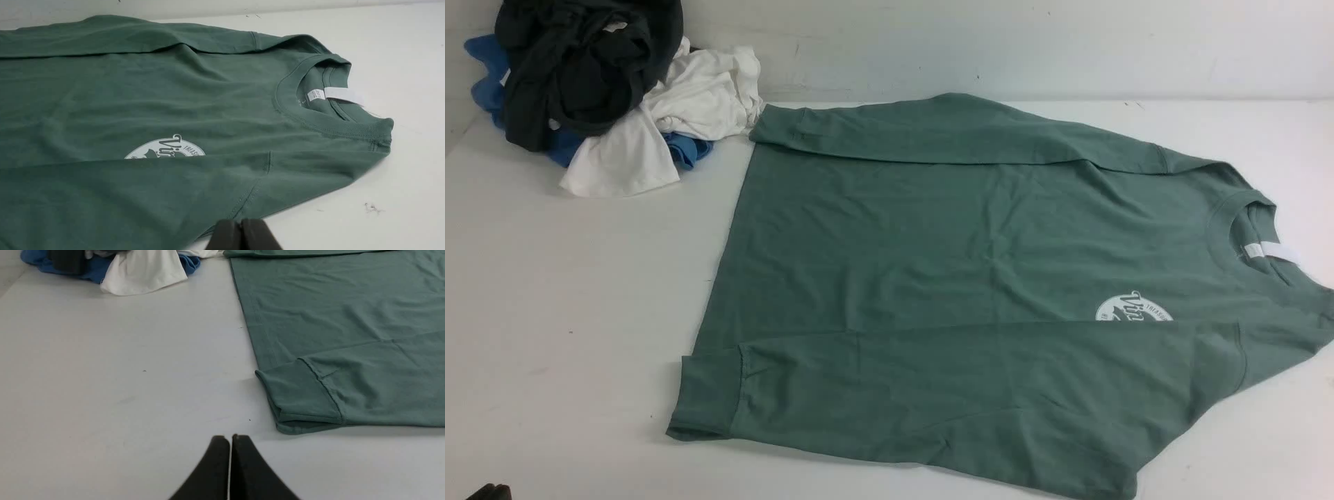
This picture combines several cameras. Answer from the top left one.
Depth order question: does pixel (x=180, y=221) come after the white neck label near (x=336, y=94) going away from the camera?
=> No
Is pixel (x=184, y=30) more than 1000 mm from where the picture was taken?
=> No
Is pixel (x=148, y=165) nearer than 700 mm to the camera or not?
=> Yes
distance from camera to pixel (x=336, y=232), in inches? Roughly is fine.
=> ~12 in
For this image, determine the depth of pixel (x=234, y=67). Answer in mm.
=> ~517 mm
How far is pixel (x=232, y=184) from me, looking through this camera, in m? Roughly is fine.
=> ~0.33 m
